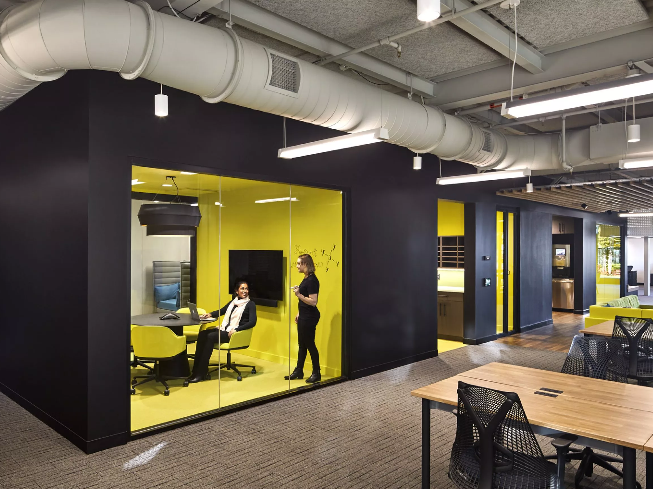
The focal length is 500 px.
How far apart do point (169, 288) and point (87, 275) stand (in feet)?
2.73

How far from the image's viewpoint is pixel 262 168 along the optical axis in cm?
577

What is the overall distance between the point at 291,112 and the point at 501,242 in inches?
298

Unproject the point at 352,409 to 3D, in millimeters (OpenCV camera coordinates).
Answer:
(297, 1860, 5597)

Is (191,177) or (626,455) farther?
(191,177)

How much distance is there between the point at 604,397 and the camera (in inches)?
138

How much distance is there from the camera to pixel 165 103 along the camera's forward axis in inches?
151

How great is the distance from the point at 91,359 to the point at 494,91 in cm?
515

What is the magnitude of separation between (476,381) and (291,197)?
328 cm

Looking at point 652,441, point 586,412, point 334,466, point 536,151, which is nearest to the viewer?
point 652,441

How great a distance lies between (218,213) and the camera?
5.36 metres

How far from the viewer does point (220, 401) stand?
541 cm

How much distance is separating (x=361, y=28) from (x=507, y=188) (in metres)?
6.45

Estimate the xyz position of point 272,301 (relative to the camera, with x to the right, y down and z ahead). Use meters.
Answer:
(-0.66, 0.70, 6.10)

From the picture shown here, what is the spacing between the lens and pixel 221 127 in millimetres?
5319

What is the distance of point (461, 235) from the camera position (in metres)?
10.6

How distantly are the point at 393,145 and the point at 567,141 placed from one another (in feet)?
8.18

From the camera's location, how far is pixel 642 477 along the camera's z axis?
4056 mm

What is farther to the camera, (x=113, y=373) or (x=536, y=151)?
(x=536, y=151)

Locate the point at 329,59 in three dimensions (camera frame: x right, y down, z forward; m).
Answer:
(0.03, -1.91, 5.13)

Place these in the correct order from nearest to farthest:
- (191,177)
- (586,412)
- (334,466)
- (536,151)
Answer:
(586,412) < (334,466) < (191,177) < (536,151)

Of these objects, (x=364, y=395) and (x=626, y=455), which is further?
(x=364, y=395)

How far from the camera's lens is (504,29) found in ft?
15.4
